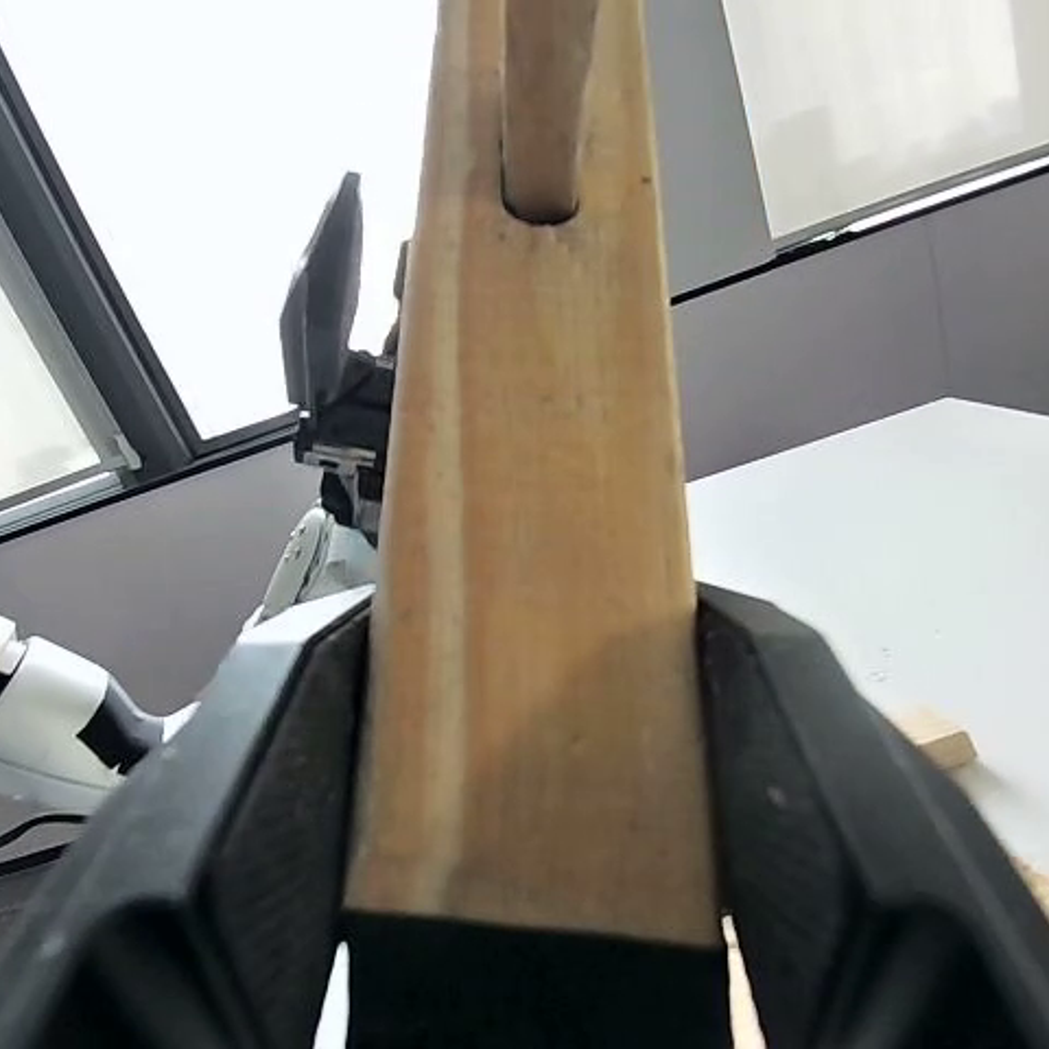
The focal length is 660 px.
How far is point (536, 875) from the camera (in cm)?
7.5
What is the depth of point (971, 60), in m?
1.342
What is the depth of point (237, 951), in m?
0.057
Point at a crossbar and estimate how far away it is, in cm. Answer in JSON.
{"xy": [558, 86], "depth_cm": 8.6}
